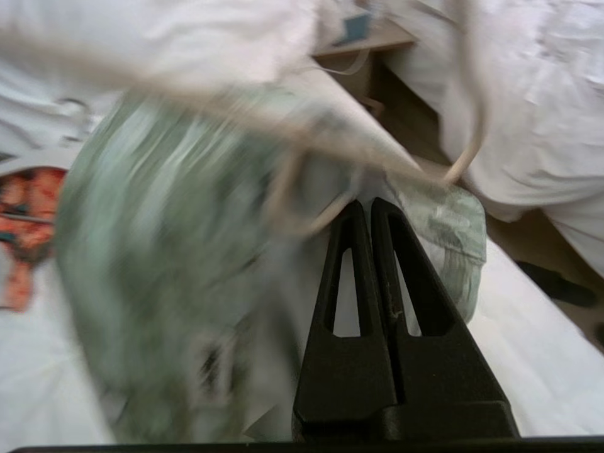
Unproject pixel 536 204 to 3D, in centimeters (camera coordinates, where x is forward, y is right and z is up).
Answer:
(104.0, 62.4, 6.0)

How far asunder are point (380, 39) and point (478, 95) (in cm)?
54.5

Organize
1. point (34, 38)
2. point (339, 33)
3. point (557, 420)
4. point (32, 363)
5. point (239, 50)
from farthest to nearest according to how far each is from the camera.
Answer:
point (339, 33) > point (239, 50) > point (34, 38) > point (32, 363) > point (557, 420)

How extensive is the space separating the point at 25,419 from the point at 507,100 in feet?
3.89

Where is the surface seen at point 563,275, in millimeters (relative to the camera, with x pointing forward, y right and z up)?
(1304, 882, -165)

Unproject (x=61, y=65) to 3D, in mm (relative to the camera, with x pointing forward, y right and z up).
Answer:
(741, -417, 282)

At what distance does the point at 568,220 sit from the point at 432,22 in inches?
33.47

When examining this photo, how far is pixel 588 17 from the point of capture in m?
1.09

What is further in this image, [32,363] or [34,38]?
[34,38]

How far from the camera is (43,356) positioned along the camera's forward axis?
557 millimetres

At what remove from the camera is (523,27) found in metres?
1.13

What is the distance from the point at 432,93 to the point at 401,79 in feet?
0.91

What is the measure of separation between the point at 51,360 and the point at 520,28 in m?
1.34

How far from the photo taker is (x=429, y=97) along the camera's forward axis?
58.68 inches

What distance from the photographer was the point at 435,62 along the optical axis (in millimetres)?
1425

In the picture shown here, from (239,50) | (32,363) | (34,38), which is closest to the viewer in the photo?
(32,363)

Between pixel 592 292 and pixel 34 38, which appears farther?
pixel 592 292

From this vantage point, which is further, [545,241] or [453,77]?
[545,241]

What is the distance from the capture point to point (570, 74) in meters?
0.99

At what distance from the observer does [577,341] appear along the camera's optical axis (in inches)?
21.61

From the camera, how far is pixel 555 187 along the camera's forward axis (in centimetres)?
98.0

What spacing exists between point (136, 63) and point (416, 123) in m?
1.25

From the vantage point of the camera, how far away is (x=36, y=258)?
665mm
